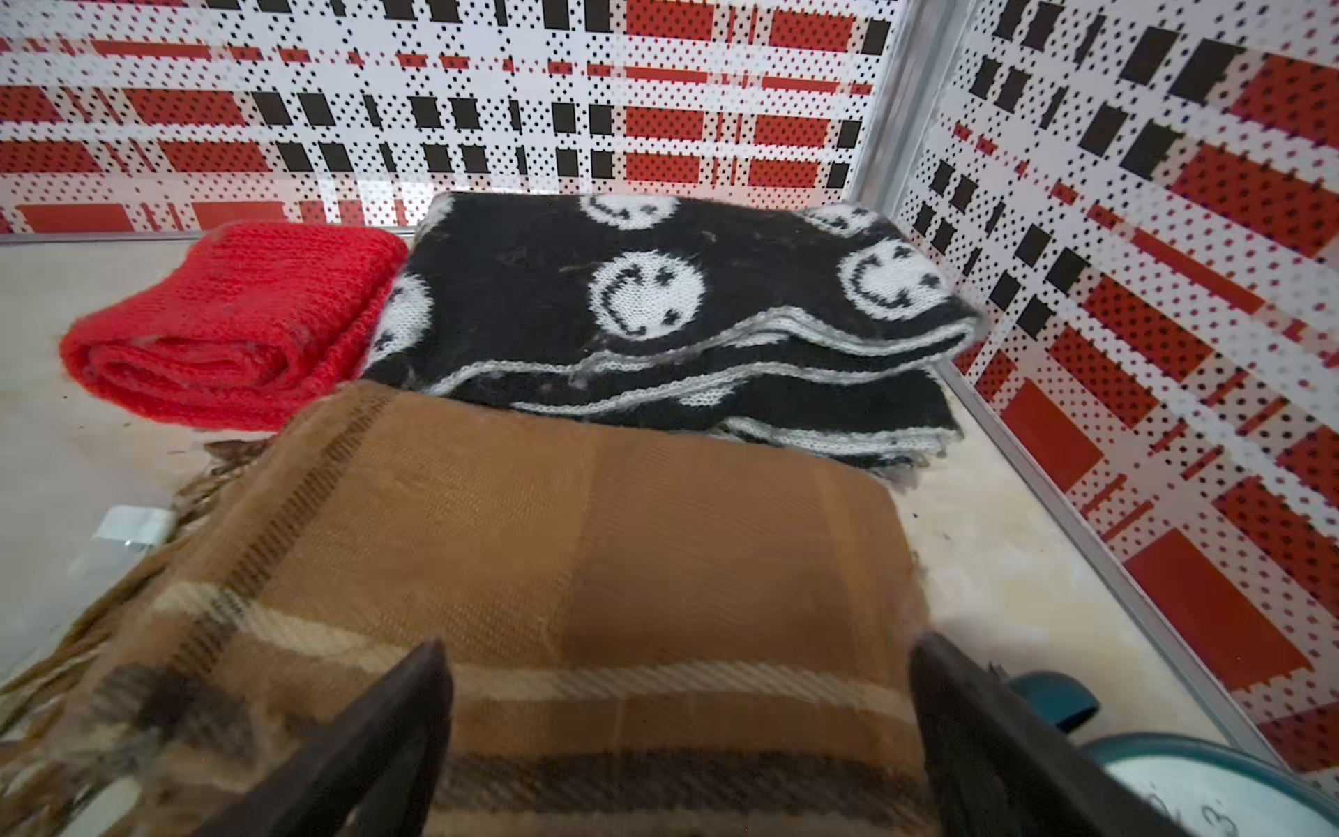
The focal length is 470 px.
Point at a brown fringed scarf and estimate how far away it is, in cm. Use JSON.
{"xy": [667, 594], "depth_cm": 14.8}
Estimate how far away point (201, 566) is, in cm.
12.9
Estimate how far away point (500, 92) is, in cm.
37.8
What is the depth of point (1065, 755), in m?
0.064
